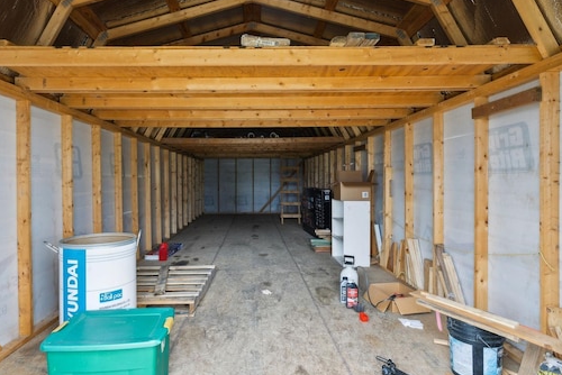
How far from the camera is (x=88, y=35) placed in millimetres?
3435

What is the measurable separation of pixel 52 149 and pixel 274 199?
10.3 meters

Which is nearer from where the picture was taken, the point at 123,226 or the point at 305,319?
the point at 305,319

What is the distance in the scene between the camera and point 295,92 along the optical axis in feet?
11.9

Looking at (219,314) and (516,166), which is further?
(219,314)

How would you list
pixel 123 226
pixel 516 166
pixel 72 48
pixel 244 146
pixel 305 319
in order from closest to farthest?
pixel 72 48
pixel 516 166
pixel 305 319
pixel 123 226
pixel 244 146

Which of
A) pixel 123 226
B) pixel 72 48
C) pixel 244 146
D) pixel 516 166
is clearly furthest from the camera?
pixel 244 146

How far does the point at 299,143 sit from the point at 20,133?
5598 mm

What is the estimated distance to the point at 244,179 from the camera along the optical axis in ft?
42.9

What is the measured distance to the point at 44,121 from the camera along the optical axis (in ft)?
10.1

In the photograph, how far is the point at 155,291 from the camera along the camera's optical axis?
3671 millimetres

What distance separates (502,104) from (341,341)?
2398mm

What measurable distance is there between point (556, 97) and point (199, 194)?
1105 cm

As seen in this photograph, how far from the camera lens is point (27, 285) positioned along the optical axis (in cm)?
276

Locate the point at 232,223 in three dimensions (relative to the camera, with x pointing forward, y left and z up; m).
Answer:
(10.29, 1.58, -1.16)

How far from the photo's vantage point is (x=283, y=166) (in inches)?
502

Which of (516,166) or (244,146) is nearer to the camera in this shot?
(516,166)

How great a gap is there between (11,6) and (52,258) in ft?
7.60

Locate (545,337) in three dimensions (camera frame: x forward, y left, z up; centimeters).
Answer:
(226, -172, -98)

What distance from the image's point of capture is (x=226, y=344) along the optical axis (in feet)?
9.33

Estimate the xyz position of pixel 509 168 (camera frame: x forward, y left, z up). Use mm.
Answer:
(2810, -1853, 151)

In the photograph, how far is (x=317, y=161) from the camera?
34.1 ft

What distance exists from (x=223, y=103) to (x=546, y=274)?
10.4 feet
